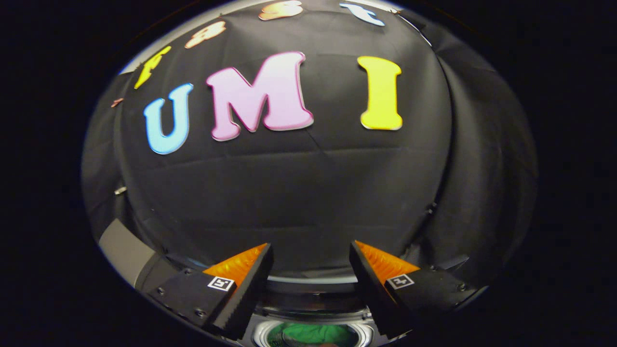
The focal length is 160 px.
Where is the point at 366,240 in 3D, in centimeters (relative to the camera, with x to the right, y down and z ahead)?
(26.3, 33.6, 68.8)

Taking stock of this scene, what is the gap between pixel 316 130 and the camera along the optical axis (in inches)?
18.32

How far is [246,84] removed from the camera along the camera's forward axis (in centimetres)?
38.5

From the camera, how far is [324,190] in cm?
55.7

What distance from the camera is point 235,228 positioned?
0.624m

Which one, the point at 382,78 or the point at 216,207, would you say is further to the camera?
the point at 216,207

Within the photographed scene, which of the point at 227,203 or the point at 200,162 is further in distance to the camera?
the point at 227,203

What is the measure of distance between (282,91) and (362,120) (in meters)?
0.269

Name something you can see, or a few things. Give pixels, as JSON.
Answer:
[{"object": "washer", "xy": [313, 308]}]

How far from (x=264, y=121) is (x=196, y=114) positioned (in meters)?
0.283

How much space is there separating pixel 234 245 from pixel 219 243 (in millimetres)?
93

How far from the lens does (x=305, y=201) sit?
1.885 feet

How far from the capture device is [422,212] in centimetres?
64.4

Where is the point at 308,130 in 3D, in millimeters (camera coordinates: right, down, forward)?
(-12, -176, 464)

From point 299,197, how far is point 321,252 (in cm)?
38.8

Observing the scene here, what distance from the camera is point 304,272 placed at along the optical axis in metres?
0.806

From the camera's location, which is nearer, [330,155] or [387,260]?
[387,260]

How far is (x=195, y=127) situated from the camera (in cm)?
43.1
